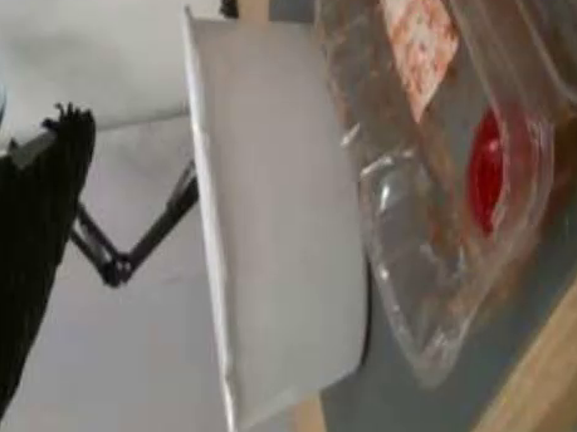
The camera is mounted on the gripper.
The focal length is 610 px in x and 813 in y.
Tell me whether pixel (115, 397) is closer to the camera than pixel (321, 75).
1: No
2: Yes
1
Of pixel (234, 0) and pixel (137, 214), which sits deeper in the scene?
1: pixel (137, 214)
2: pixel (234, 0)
1
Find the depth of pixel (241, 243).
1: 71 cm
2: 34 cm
2
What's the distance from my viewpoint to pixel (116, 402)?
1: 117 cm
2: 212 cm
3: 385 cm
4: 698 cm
1
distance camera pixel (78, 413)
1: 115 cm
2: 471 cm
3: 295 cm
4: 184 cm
1
